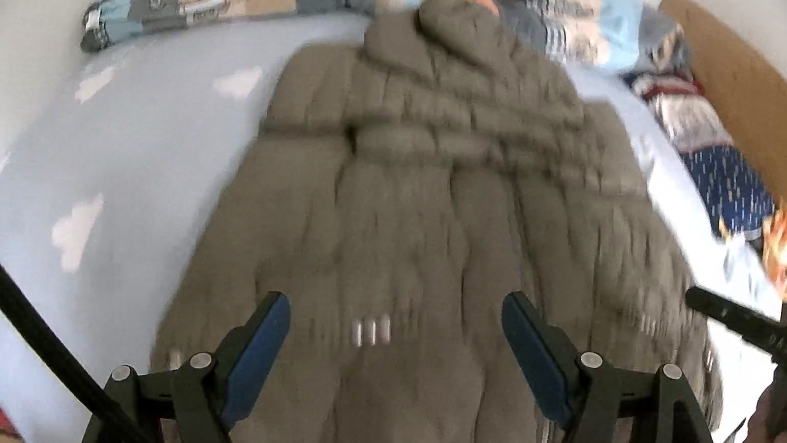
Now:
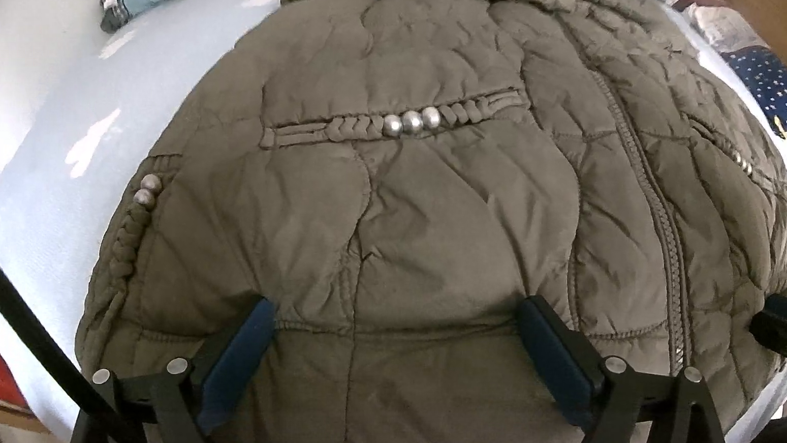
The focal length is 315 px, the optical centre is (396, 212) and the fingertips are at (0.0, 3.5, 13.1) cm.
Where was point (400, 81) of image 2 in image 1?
[363, 294]
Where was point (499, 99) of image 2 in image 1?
[437, 317]
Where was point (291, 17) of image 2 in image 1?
[271, 182]
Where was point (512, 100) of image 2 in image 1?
[447, 318]
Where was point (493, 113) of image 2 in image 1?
[430, 329]
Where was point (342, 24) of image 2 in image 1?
[318, 207]
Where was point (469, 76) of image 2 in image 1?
[416, 292]
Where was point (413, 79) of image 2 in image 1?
[373, 293]
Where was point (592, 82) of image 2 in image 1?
[519, 285]
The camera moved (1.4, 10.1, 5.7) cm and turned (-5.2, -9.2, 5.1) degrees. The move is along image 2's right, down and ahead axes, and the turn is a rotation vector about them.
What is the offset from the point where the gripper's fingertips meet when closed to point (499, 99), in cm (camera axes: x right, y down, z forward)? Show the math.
In image 1: (437, 317)
Lens distortion: too large to triangulate
Estimated depth: about 14.0 cm
Right of the camera: about 5.0 cm
Down from the camera: about -5.4 cm
Offset = (right, down, depth) - fingertips = (5.0, -5.4, 14.0) - (0.0, 3.5, 13.1) = (5.0, -8.9, 0.9) cm
Is that point where the fingertips would close? no
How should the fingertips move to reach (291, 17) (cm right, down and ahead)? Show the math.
In image 1: (271, 182)
Lens distortion: too large to triangulate
Estimated depth: about 18.9 cm
Right of the camera: about -7.7 cm
Down from the camera: about -14.3 cm
Offset = (right, down, depth) - fingertips = (-7.7, -14.3, 18.9) - (0.0, 3.5, 13.1) = (-7.7, -17.8, 5.8) cm
Is that point where the fingertips would close? no
